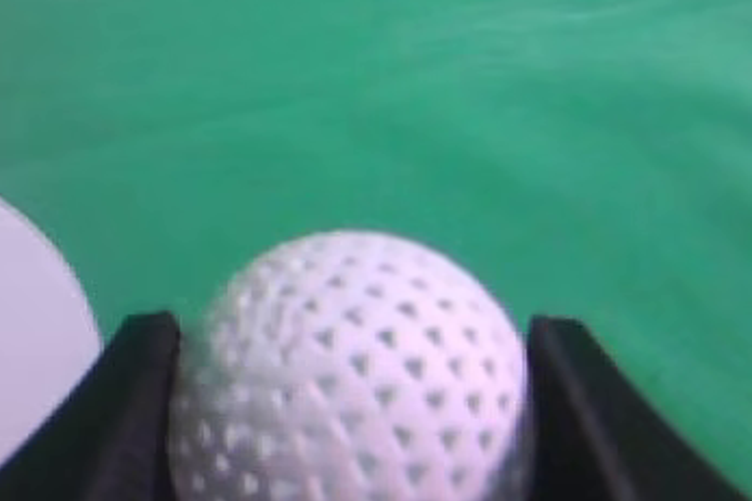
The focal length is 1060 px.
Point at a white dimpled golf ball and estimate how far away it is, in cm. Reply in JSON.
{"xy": [352, 439], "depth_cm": 9.5}
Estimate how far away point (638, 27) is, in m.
0.295
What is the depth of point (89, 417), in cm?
9.3
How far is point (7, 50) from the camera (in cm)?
27.1
